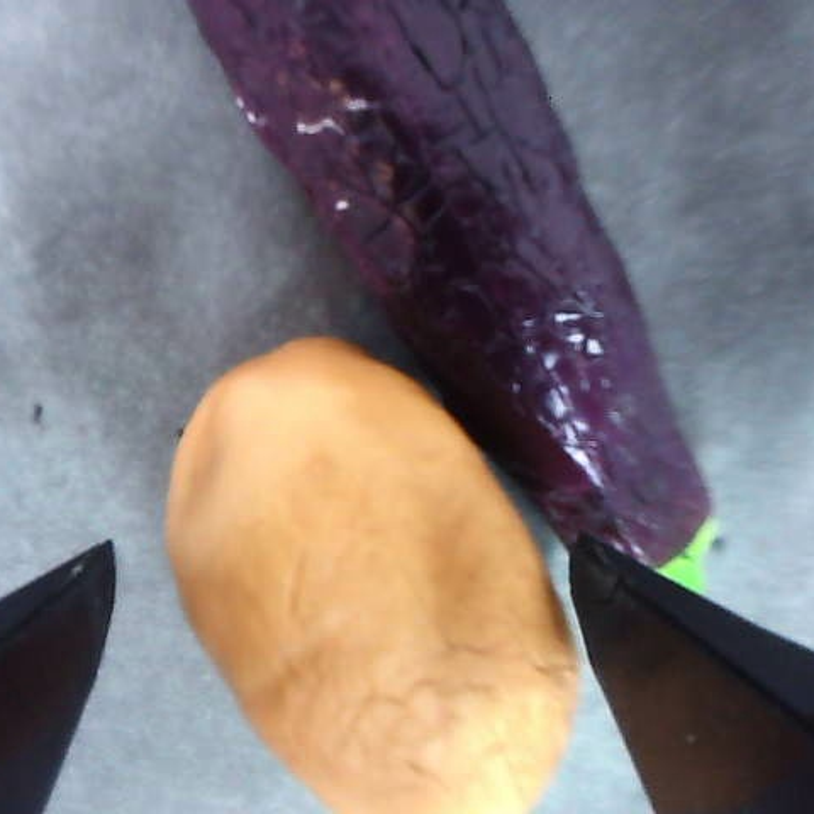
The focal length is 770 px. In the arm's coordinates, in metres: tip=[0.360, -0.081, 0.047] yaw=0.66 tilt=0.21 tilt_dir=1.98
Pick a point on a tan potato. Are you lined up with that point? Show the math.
Tan potato: at (368, 594)
Going straight down, the gripper lands at: (345, 563)
Offset right in the image ≈ 0.003 m
Offset up in the image ≈ 0.002 m
Image right, in the arm's axes = (cos(yaw), sin(yaw)) = (cos(0.66), sin(0.66)) = (0.790, 0.613)
Image up, in the arm's axes = (-sin(yaw), cos(yaw)) = (-0.613, 0.790)
Move = offset right × image right + offset up × image up = 0.003 × (0.790, 0.613) + 0.002 × (-0.613, 0.790) = (0.001, 0.003) m
Target = tip + move = (0.360, -0.081) + (0.001, 0.003) = (0.361, -0.078) m
Length of the move = √(0.001² + 0.003²) = 0.003 m
Lined up (within 0.02 m)? 0.003 < 0.02, so yes
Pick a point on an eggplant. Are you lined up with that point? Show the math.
Eggplant: at (406, 109)
Going straight down, the gripper lands at: (345, 563)
Offset right in the image ≈ 0.012 m
Offset up in the image ≈ 0.077 m
Image right, in the arm's axes = (cos(yaw), sin(yaw)) = (cos(0.66), sin(0.66)) = (0.790, 0.613)
Image up, in the arm's axes = (-sin(yaw), cos(yaw)) = (-0.613, 0.790)
Move = offset right × image right + offset up × image up = 0.012 × (0.790, 0.613) + 0.077 × (-0.613, 0.790) = (-0.038, 0.068) m
Target = tip + move = (0.360, -0.081) + (-0.038, 0.068) = (0.322, -0.013) m
Length of the move = √((-0.038)² + 0.068²) = 0.078 m
Lined up (within 0.02 m)? 0.078 ≥ 0.02, so no
